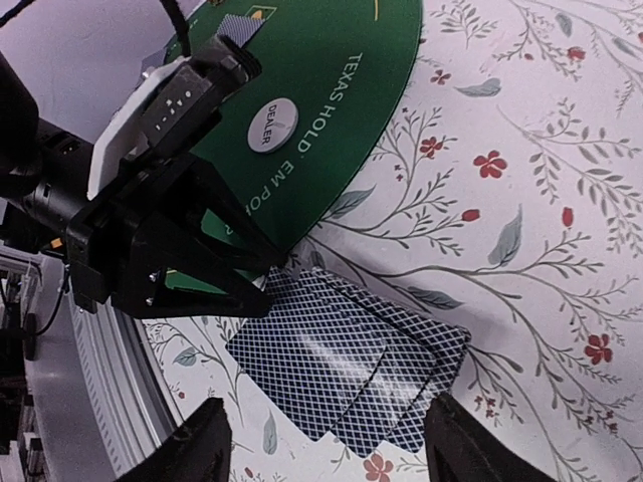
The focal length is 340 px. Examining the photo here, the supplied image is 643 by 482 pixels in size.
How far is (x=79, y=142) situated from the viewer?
0.519ft

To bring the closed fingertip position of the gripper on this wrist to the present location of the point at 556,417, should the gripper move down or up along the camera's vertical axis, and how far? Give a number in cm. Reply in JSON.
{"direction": "down", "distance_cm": 2.6}

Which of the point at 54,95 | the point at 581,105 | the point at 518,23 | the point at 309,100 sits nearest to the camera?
the point at 581,105

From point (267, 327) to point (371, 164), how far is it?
111mm

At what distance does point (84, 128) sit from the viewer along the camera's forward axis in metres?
0.530

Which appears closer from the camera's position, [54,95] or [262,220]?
[262,220]

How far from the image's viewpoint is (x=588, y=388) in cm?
10.8

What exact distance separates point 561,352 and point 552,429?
35 mm

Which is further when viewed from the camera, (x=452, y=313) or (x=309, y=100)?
(x=309, y=100)

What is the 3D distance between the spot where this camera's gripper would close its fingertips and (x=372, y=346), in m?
0.057

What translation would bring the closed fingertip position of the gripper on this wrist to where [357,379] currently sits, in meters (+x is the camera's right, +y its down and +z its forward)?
(0.014, 0.011, 0.052)

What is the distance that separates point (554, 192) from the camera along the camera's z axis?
0.138 metres

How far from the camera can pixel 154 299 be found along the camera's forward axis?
164 millimetres

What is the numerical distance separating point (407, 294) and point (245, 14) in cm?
36.6

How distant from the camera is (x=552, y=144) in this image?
0.466 ft

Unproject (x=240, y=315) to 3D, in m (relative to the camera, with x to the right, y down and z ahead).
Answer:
(-0.044, 0.041, 0.178)

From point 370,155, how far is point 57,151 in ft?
0.600

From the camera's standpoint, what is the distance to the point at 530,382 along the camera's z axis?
0.124 meters

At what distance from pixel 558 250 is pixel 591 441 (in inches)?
3.55

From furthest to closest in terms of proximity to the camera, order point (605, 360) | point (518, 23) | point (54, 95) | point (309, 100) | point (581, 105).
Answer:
point (54, 95) → point (309, 100) → point (518, 23) → point (581, 105) → point (605, 360)

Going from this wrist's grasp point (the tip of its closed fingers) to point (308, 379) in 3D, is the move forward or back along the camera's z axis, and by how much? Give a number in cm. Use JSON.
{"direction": "forward", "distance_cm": 6.3}

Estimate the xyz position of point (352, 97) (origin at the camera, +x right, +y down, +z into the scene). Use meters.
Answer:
(0.019, -0.095, 0.216)

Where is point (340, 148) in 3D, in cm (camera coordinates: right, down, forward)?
(1.1, -5.8, 21.1)

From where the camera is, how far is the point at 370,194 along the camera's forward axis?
7.63 inches

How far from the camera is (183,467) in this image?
0.200 ft

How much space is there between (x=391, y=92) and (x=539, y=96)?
0.091m
